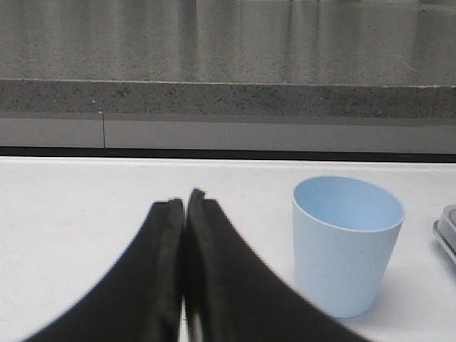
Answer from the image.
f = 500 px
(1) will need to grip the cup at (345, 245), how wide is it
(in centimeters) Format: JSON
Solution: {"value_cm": 6.8}
